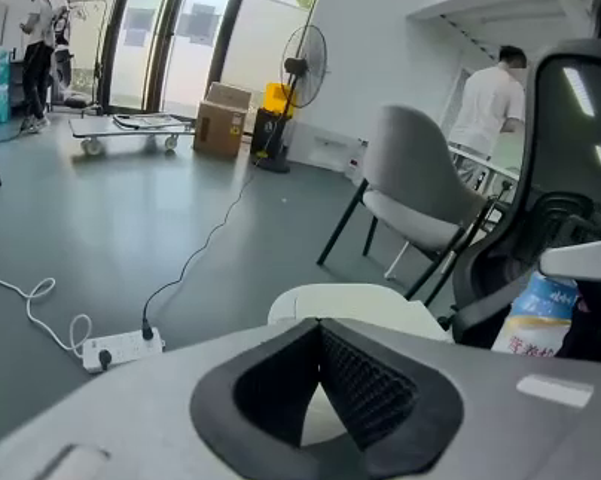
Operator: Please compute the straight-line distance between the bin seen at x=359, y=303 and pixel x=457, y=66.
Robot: ~4.16 meters
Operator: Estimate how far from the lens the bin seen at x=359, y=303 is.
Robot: ~0.41 meters
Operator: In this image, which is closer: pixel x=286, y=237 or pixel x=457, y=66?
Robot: pixel x=286, y=237
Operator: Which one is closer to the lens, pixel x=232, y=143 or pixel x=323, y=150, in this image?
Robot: pixel x=232, y=143
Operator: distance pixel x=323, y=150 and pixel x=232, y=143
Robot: ~1.21 meters
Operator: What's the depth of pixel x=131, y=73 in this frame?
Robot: ~2.15 meters
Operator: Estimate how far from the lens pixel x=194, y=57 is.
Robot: ~2.22 meters
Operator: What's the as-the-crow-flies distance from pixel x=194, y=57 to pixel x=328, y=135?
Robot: ~2.09 meters
